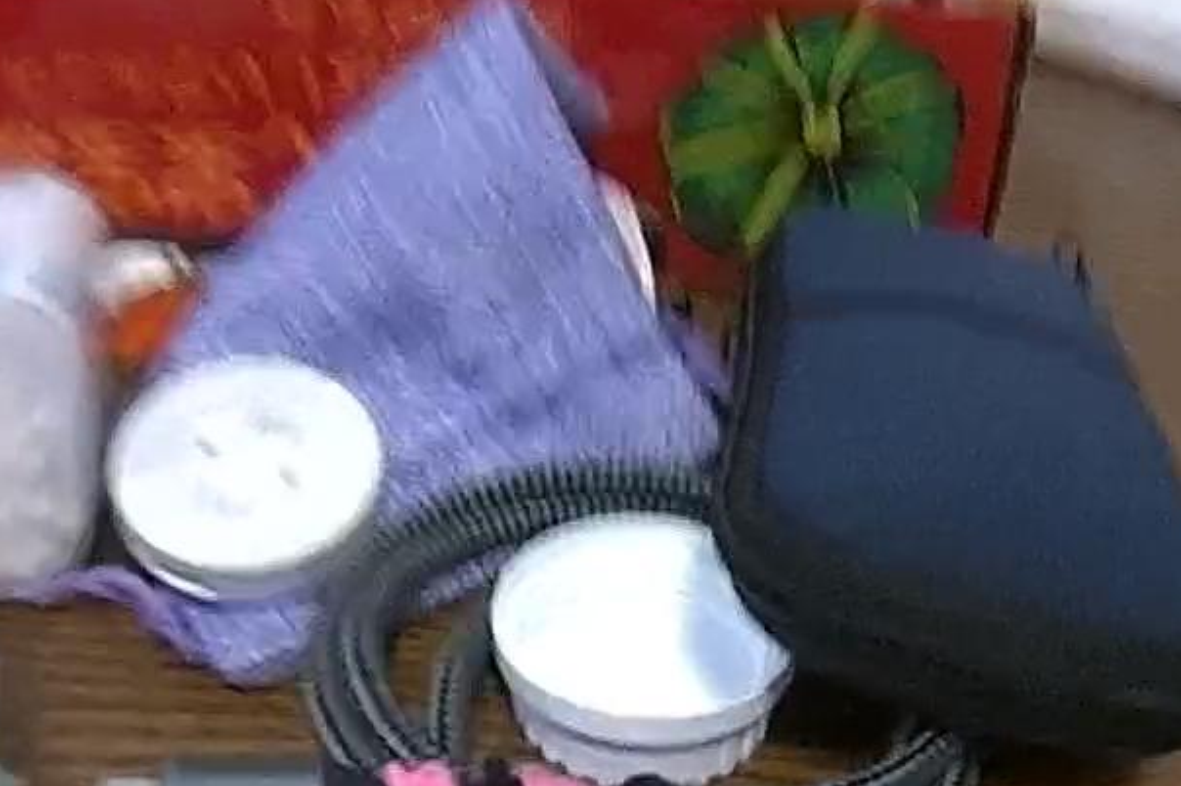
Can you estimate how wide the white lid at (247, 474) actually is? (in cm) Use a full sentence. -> A grasp on the white lid at (247, 474) requires a jaw opening of about 4.1 centimetres.
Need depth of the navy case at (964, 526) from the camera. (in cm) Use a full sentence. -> The navy case at (964, 526) lies at roughly 17.2 centimetres from the camera.
